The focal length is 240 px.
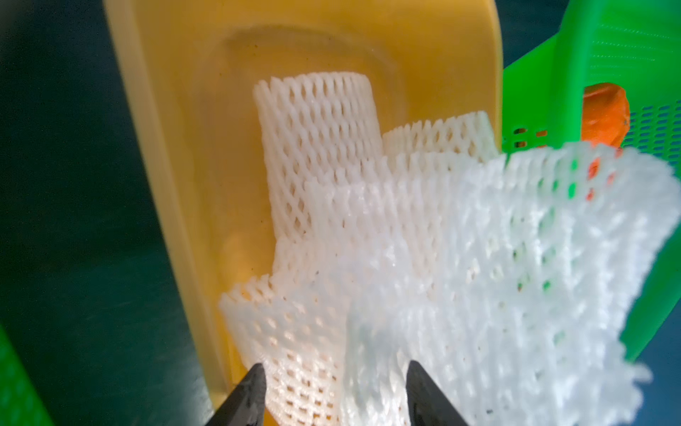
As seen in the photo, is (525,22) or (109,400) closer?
(109,400)

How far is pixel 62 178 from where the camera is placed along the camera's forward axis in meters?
0.103

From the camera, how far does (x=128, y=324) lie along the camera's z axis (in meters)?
0.121

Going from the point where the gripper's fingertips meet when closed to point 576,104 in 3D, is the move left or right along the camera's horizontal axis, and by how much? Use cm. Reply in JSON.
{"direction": "right", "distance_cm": 10.0}

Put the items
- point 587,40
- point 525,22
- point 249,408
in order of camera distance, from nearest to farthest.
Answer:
point 249,408, point 587,40, point 525,22

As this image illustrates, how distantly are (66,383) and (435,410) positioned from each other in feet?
0.543

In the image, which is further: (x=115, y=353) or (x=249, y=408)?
(x=115, y=353)

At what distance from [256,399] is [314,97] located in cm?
12.3

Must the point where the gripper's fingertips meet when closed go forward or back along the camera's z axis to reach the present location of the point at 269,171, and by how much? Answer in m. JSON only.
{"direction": "forward", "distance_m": 0.030}

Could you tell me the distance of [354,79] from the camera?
0.130 m

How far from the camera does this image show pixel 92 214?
0.109 m

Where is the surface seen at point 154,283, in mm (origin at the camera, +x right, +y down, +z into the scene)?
(-95, 28, 124)

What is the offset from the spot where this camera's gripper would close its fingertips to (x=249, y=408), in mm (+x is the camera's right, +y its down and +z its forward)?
(-26, 0, -24)

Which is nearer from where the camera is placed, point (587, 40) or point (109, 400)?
point (587, 40)

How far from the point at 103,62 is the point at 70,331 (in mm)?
116

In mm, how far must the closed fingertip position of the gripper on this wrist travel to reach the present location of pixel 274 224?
70

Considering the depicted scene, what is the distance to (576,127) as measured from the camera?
9.8 cm

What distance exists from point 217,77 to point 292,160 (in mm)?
51

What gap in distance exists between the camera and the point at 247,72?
0.406ft

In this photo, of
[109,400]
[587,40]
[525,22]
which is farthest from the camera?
[525,22]

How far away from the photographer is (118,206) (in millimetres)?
113

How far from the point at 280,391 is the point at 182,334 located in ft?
0.242

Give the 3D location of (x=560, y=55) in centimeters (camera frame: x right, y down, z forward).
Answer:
(9.8, -7.0, 10.4)

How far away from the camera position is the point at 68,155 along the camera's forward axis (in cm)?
10.3

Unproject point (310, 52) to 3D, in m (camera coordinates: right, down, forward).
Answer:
(-0.014, -0.090, 0.132)

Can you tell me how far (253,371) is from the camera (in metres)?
0.085
